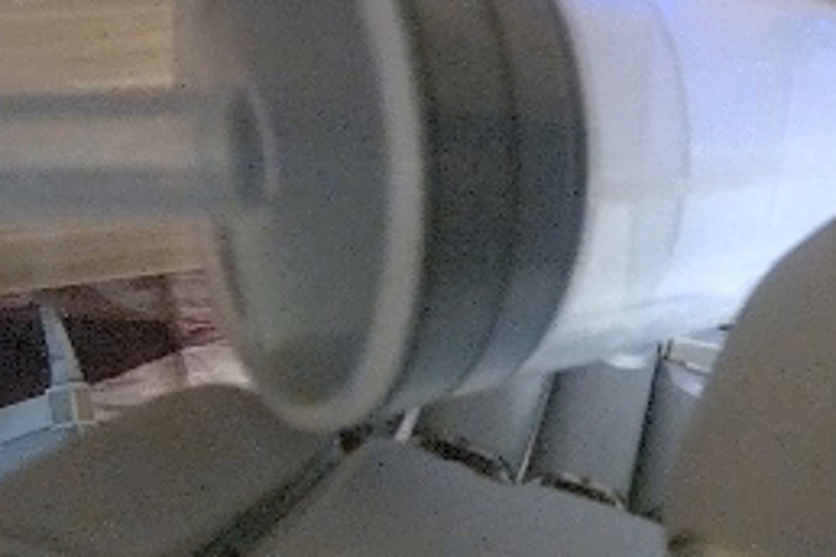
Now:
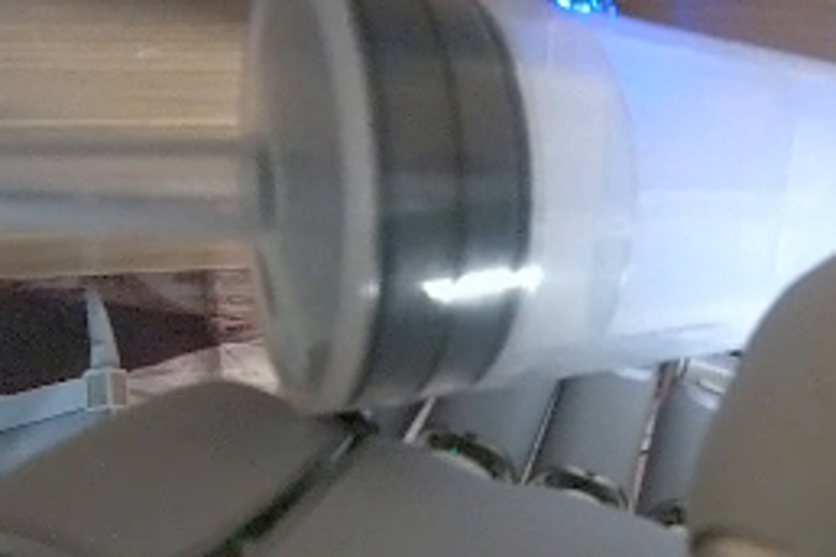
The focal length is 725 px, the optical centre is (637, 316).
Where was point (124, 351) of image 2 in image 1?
[86, 364]
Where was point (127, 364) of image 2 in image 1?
[90, 377]
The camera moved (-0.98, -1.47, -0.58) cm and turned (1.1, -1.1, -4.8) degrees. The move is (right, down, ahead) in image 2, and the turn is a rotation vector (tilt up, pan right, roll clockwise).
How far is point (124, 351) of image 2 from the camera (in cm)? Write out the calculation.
Same point in image 1: (86, 364)
Lens distortion: small
With the camera's turn undone = (86, 364) rotated by (-1.1, 1.1, 4.8) degrees = (105, 332)
Parallax in x = 105 - 124 = -19 px
Pixels from centre = 105 - 637 = -532 px
Depth = (focal length * move right - pixels from centre * move ahead) / parallax = (725 * (-0.98) - (-532) * (-0.58)) / (-19) = (-710.5 - 308.56) / (-19) = -1019.06 / (-19) = 53.6 cm
